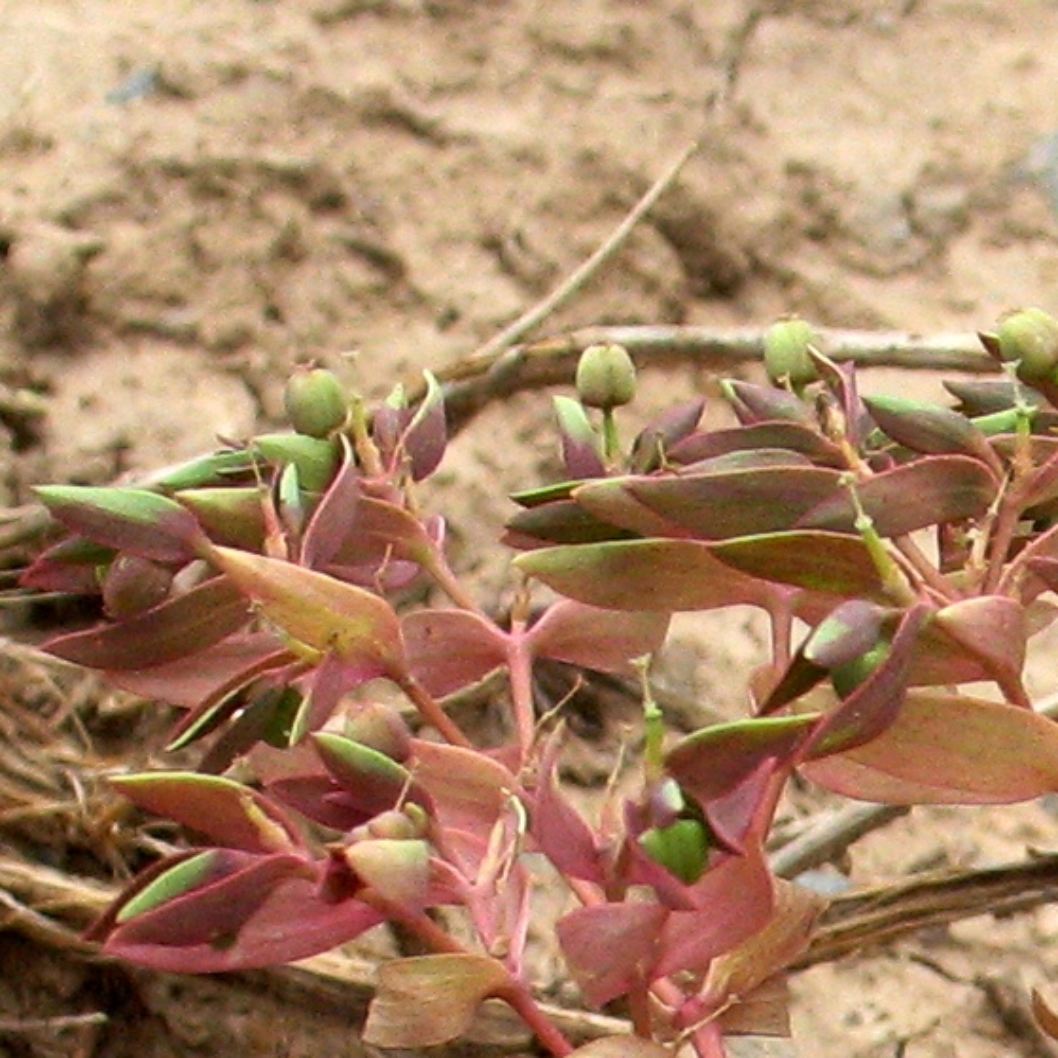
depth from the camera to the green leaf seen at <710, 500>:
16 cm
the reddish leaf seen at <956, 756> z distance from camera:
16 cm
